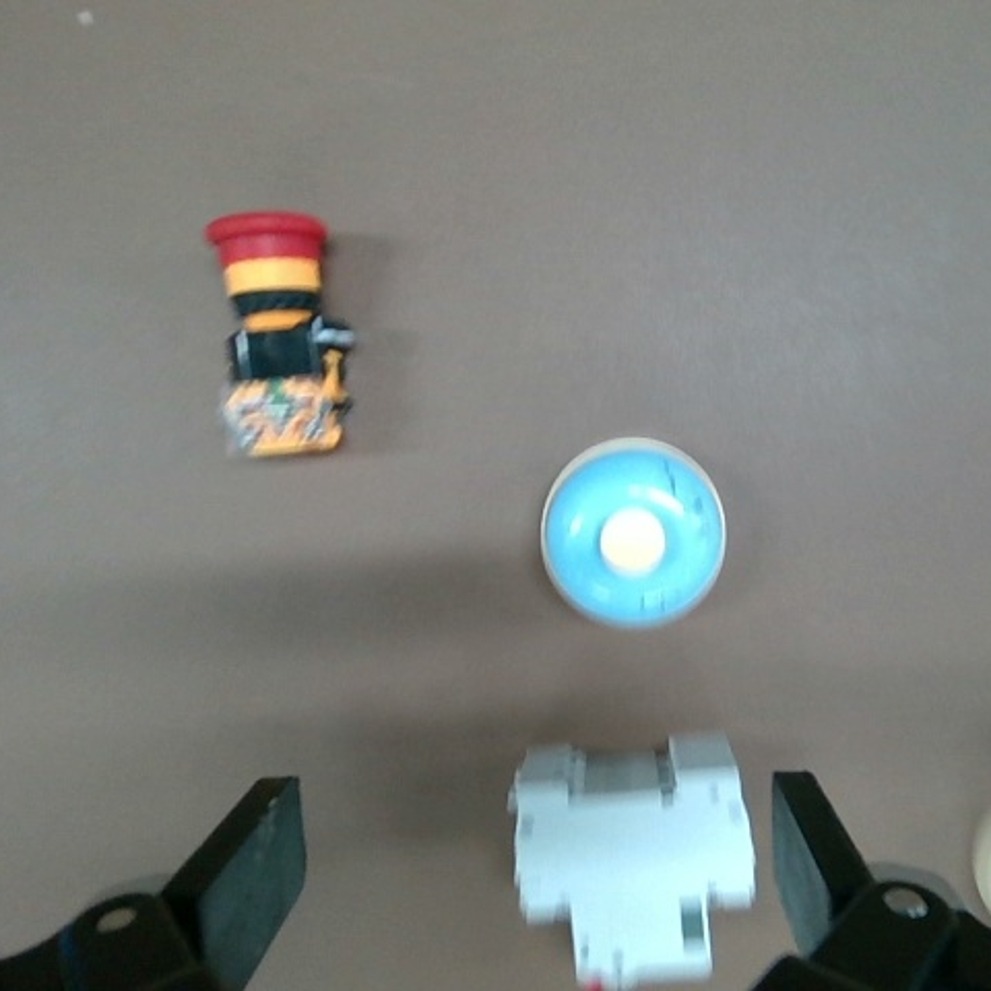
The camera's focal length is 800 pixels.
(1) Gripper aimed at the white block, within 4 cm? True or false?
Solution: False
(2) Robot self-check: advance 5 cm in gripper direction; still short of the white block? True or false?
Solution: True
